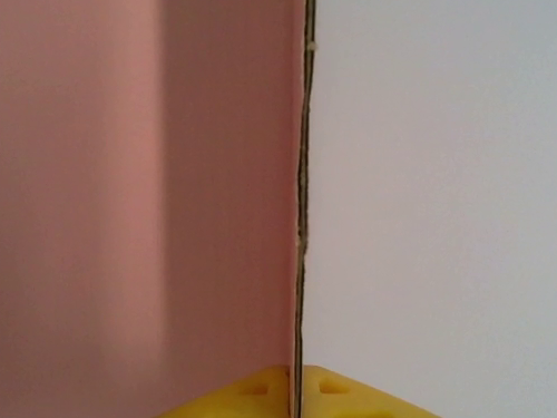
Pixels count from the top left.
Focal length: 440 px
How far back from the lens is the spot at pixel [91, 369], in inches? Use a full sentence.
The camera is separated from the spot at pixel [91, 369] by 6 in.
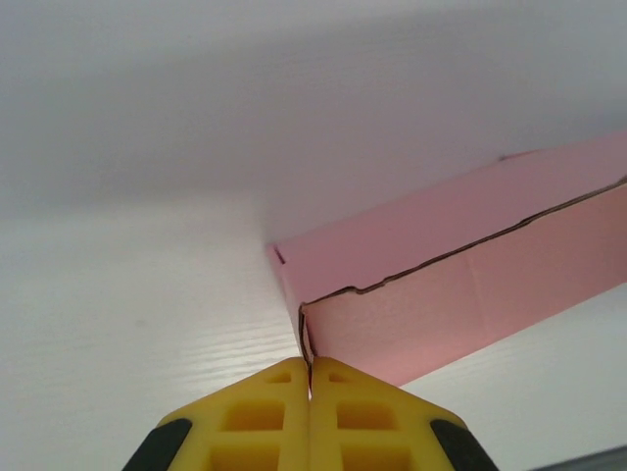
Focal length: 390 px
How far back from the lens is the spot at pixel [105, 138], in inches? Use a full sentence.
The camera is separated from the spot at pixel [105, 138] by 7 in.
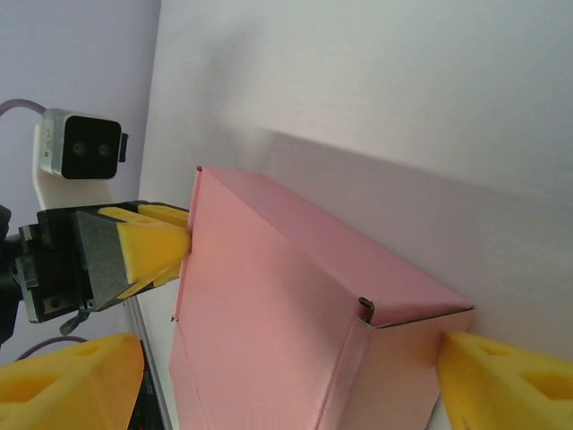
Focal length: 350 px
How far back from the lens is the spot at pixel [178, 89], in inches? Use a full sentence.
The camera is separated from the spot at pixel [178, 89] by 17 in.
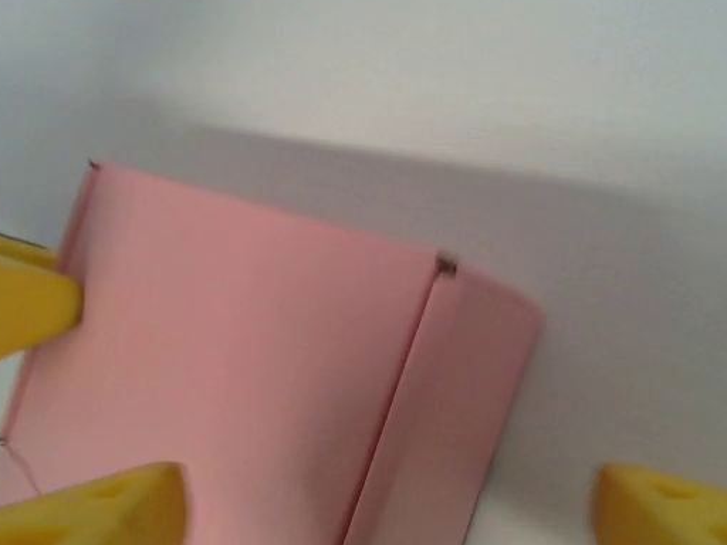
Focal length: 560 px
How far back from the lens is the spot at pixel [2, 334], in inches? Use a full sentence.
The camera is separated from the spot at pixel [2, 334] by 6 in.
